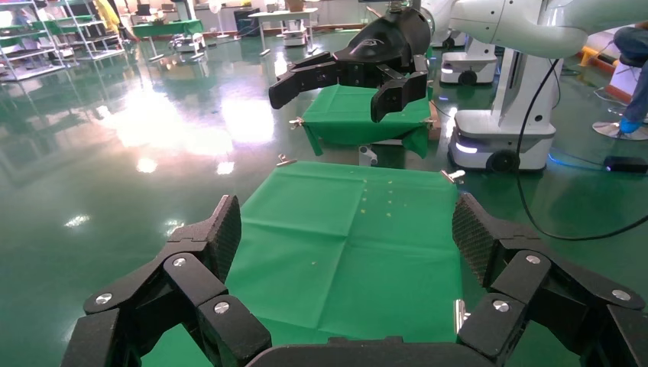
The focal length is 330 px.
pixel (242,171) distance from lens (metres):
2.6
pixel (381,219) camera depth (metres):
0.9
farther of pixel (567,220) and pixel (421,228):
pixel (567,220)
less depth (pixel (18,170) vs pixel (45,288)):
pixel (45,288)
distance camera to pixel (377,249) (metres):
0.8
